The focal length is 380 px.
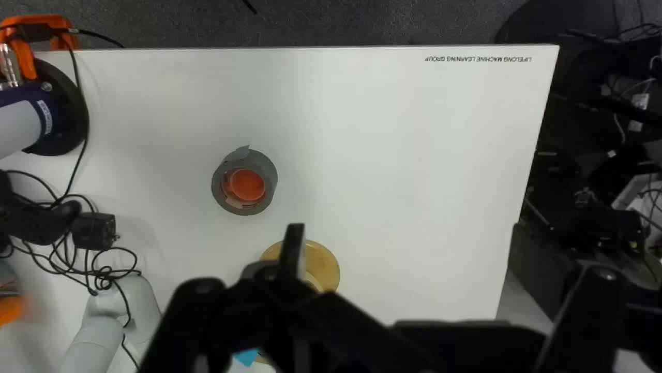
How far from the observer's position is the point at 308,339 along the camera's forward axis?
92 mm

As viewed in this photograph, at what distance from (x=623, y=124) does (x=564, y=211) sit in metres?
0.293

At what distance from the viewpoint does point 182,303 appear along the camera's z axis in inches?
3.98

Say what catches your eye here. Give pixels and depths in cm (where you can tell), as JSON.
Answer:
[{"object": "white table", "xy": [403, 171], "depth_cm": 65.4}, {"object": "peg", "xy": [246, 357]}]

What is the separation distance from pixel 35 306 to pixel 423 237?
2.734ft

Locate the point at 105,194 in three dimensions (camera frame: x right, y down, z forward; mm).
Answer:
(-413, 12, 693)

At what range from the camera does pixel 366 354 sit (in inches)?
3.04

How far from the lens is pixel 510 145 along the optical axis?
627 mm

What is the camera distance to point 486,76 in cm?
57.9

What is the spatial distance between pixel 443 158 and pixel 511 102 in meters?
0.134

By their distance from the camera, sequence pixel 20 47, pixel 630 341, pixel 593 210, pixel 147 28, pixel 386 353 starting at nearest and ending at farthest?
1. pixel 386 353
2. pixel 630 341
3. pixel 20 47
4. pixel 593 210
5. pixel 147 28

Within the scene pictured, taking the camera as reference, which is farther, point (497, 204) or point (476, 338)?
point (497, 204)

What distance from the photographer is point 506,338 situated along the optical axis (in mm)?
91

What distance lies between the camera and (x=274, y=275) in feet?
0.374

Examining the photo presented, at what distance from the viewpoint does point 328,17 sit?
1.218m

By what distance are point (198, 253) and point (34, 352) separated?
20.17 inches

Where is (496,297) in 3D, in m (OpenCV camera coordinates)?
(0.333, 0.221, 0.768)

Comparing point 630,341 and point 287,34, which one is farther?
point 287,34
